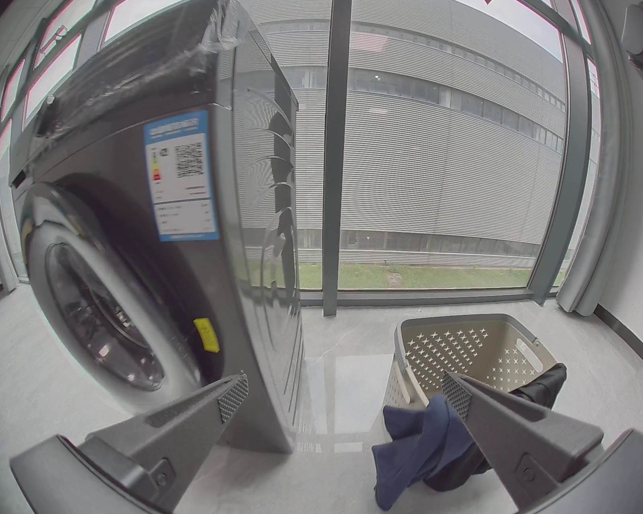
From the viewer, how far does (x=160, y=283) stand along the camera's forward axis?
0.194 meters

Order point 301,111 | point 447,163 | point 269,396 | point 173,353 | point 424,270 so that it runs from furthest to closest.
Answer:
1. point 424,270
2. point 447,163
3. point 301,111
4. point 269,396
5. point 173,353

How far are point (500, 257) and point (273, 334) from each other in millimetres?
1388

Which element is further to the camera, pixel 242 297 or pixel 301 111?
pixel 301 111

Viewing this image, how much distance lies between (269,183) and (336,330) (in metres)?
0.769

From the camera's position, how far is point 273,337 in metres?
0.325

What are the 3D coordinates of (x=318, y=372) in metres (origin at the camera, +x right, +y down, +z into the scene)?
(-0.017, 0.420, 0.697)

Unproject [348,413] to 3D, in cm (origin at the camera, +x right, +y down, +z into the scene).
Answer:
(7.5, 48.5, 54.2)

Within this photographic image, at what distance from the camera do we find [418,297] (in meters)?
1.060

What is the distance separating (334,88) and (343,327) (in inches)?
38.27

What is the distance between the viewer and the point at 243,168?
0.199 meters

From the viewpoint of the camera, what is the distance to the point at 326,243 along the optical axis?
0.852m

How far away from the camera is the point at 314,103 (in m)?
0.745

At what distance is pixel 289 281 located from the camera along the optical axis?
18.46 inches

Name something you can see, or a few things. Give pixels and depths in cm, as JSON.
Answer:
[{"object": "basket", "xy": [477, 354], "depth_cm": 49.0}]

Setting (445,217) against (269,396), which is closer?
(269,396)

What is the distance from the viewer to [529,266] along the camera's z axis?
3.447 ft

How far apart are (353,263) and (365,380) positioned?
58.0 cm
